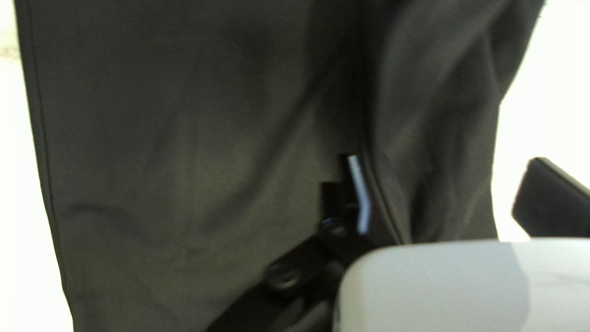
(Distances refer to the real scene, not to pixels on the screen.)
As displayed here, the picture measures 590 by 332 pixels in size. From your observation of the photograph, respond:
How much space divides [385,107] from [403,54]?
0.031m

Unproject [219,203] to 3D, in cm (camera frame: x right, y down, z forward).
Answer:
(-4.8, 1.8, 20.7)

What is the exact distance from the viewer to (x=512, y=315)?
0.201 feet

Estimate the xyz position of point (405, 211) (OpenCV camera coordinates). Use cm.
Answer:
(7.4, 2.5, 22.6)

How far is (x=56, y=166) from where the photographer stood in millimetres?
182

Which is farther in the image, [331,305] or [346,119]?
[346,119]

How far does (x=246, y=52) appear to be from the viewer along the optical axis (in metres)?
0.181

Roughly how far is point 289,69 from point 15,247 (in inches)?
7.42

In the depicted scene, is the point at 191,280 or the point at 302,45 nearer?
the point at 302,45

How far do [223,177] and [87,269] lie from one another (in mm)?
100

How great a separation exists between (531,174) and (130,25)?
7.83 inches

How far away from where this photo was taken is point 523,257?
2.88 inches

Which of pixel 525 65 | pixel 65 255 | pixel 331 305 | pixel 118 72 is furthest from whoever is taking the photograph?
pixel 525 65

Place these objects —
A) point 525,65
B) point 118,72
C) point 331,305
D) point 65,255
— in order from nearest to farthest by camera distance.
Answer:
point 331,305
point 118,72
point 65,255
point 525,65

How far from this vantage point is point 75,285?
0.204 meters

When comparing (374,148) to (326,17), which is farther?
(374,148)

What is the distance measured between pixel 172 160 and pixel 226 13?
86 millimetres

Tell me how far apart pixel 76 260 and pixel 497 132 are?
28.0cm

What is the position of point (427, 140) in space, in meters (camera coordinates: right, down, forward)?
(0.086, -0.022, 0.218)

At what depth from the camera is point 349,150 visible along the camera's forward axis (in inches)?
8.28

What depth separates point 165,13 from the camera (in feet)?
0.550

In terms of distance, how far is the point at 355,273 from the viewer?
73 millimetres

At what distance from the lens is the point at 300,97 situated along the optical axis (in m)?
0.195
